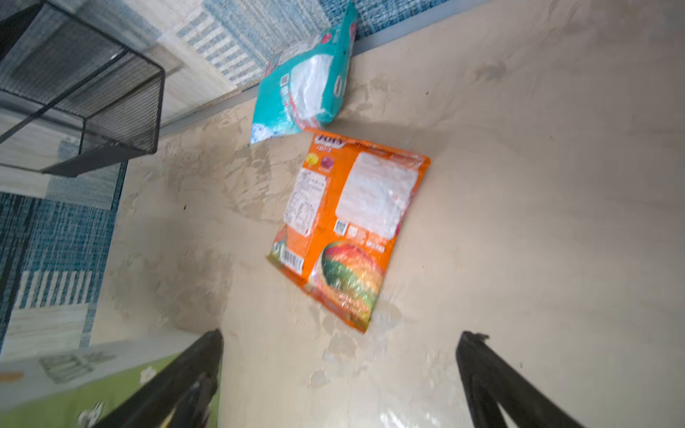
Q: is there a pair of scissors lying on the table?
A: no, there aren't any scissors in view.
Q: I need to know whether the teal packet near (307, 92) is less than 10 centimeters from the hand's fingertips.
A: No.
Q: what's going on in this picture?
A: a gripper is hovering over a pale, blotchy surface with a couple of shiny packets on it, a dark mesh container off to one side and patterned blue and white fabric behind.
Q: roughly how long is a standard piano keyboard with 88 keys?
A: about 1.2 metres
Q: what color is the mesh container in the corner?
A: black or dark grey
